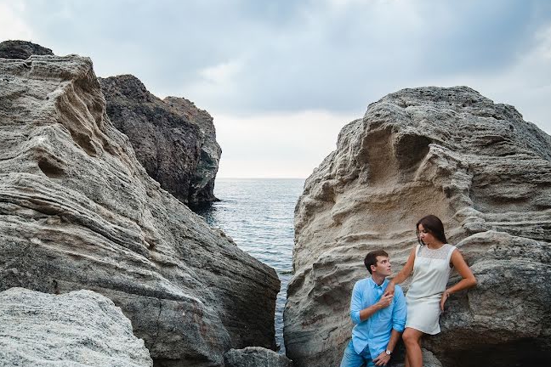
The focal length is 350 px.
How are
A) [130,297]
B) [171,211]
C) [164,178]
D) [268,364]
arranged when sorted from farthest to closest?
[164,178]
[171,211]
[268,364]
[130,297]

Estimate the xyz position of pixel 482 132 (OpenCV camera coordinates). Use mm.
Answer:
(3629, -865, 6585)

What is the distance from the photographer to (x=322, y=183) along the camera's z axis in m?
8.72

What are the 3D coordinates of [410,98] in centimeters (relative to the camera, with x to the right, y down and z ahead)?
(277, -173, 772)

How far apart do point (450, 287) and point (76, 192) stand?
5429 mm

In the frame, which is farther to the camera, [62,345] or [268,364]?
[268,364]

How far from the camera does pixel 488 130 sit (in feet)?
21.6

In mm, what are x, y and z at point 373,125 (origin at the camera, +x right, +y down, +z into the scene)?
(1793, -1054, 6782)

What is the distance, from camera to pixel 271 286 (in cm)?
875

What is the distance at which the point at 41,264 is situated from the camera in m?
4.00

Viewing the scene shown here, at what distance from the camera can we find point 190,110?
229ft

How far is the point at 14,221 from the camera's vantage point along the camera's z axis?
4021 mm

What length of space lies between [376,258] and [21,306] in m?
4.38

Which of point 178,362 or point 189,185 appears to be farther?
point 189,185

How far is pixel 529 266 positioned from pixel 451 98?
4.15 meters

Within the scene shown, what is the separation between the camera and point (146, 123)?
4024cm

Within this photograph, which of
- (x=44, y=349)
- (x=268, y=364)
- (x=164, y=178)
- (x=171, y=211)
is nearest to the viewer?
(x=44, y=349)

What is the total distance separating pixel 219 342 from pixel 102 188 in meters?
3.28

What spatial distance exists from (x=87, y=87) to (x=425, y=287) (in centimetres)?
715

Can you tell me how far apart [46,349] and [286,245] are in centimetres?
2237

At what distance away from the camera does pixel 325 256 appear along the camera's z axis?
23.6 feet

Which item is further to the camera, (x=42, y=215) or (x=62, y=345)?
(x=42, y=215)

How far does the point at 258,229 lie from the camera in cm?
3225
